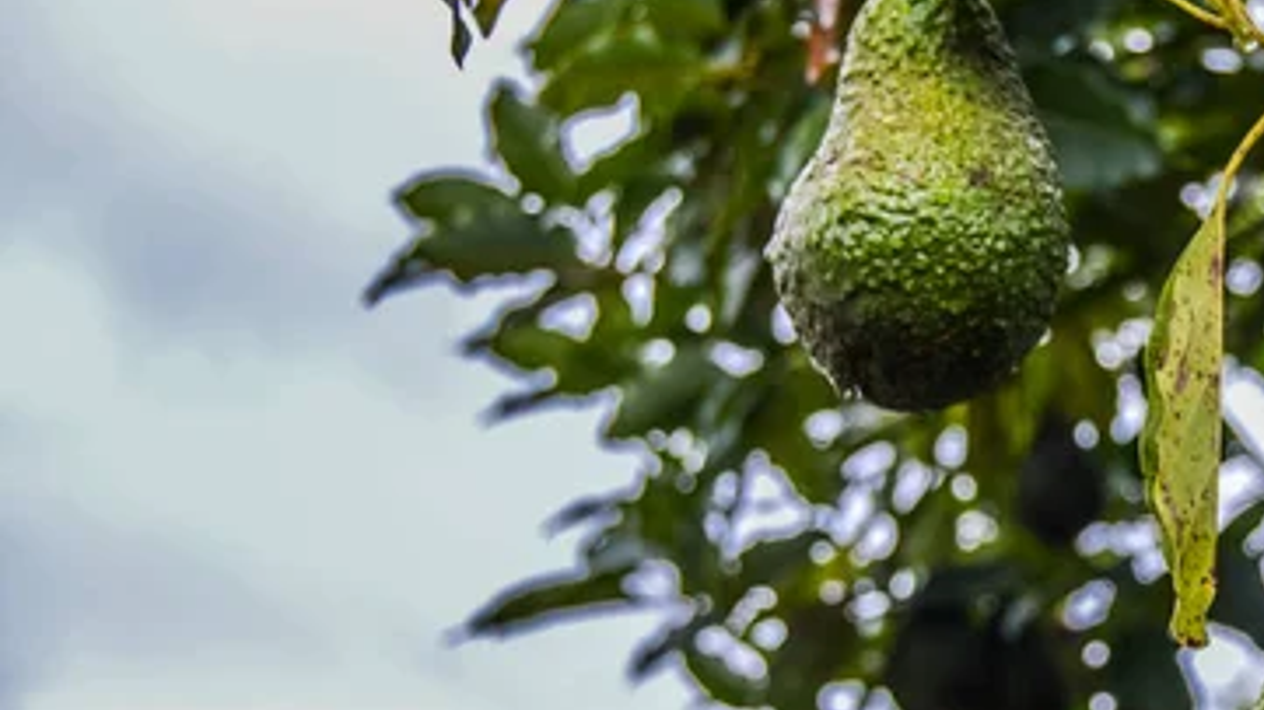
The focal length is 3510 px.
Query: Estimate depth: the green leaf seen at (1188, 421).
A: 136 cm B: 85 cm C: 53 cm
Result: B: 85 cm
Query: Estimate the real-world distance between the green leaf seen at (1188, 421) and the point at (828, 225).
A: 11 cm B: 22 cm C: 7 cm D: 15 cm
Result: A: 11 cm
Query: Depth estimate for the point at (919, 288), please.
A: 158 cm B: 86 cm
Result: B: 86 cm
Query: Range to the point at (828, 232)?
A: 87 cm B: 174 cm
Result: A: 87 cm
Query: Checking: how far is the point at (894, 264) from my camera right now?
A: 51 cm B: 86 cm
Result: B: 86 cm
Query: For this image, determine the depth of the point at (828, 225).
A: 87 cm B: 45 cm
Result: A: 87 cm
